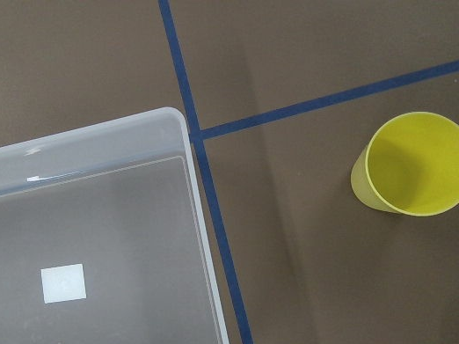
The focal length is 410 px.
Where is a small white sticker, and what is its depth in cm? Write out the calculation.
Pixel: (62, 284)
Opposite edges: (61, 266), (65, 301)
Size in the image = √((65 − 61)² + (301 − 266)²) = 35 px
True size ≈ 3.5 cm
Depth = focal length × true size ÷ size in the image = 410 × 3.5 ÷ 35 = 41.0 cm
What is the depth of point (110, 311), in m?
0.404
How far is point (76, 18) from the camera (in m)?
0.427
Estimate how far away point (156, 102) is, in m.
0.411
